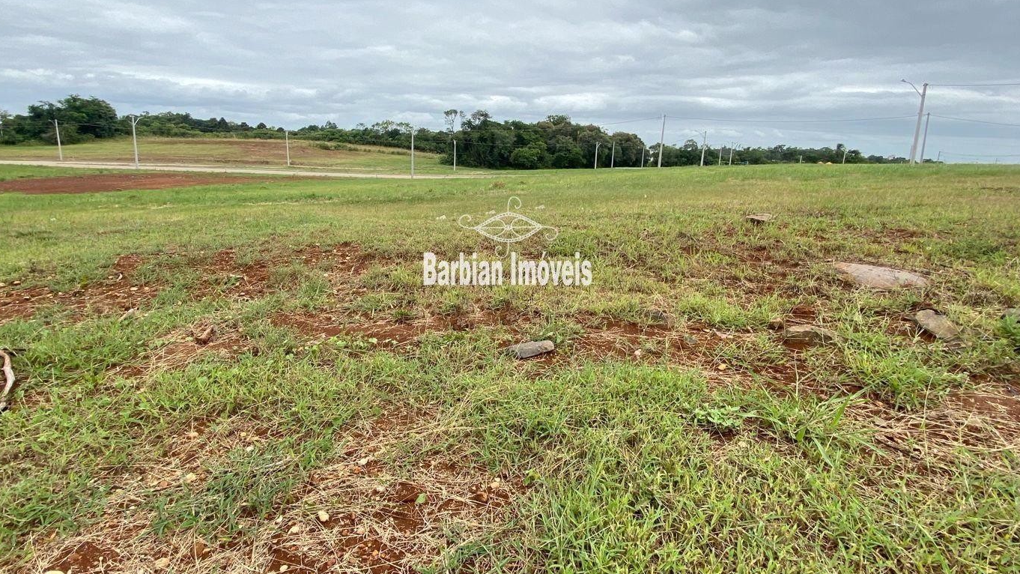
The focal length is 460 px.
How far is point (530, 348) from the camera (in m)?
2.846
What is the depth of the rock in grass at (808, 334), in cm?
270.9
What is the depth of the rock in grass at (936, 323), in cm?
264.3
